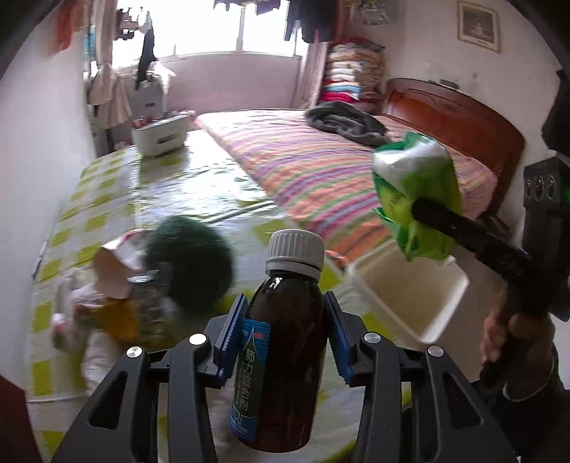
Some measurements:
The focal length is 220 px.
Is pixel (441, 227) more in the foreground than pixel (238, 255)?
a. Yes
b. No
a.
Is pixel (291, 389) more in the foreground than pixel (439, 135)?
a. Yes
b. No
a.
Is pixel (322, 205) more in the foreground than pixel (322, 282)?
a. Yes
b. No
b.
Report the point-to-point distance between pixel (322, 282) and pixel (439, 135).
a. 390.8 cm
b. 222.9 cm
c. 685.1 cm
b.
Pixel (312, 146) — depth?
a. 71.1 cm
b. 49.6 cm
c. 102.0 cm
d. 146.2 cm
a.
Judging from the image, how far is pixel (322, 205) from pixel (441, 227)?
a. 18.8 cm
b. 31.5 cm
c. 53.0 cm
b.
